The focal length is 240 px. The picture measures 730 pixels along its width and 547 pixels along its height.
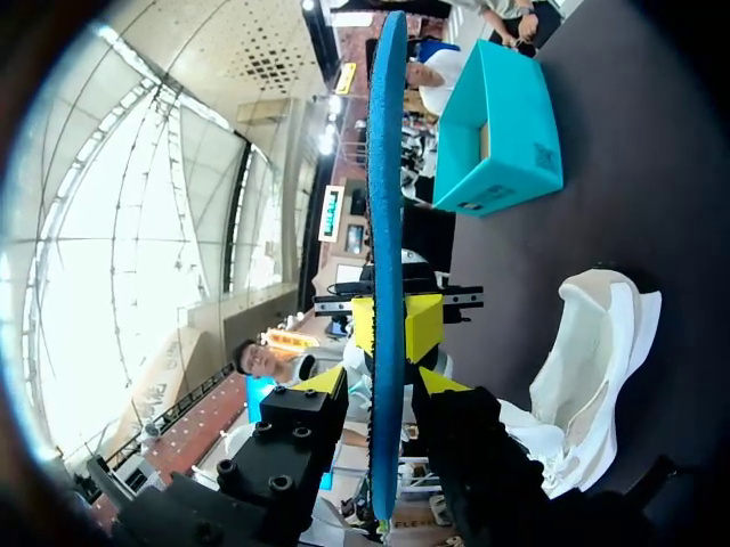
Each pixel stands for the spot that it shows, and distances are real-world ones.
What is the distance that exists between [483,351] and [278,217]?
7.118 m

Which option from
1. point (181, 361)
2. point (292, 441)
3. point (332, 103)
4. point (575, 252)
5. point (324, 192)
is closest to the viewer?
point (292, 441)

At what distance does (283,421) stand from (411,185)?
2.896 meters

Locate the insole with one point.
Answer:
[387,171]

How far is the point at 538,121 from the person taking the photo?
0.260m

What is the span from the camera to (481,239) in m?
0.607

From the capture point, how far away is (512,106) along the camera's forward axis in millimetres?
258

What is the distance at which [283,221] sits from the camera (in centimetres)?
665.2

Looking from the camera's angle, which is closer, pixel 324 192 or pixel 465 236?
pixel 465 236

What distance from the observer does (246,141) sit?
502.5 centimetres

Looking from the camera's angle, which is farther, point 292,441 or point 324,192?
point 324,192

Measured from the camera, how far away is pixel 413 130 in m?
3.674

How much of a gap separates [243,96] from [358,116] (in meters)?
3.248

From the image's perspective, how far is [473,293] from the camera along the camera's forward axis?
0.184 metres

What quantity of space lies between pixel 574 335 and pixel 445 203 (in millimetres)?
445

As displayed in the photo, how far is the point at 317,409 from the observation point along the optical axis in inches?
2.73

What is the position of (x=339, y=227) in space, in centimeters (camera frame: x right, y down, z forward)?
(-125.5, -160.4, 706.7)

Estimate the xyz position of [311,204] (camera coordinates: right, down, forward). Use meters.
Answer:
(-2.144, -2.362, 7.006)
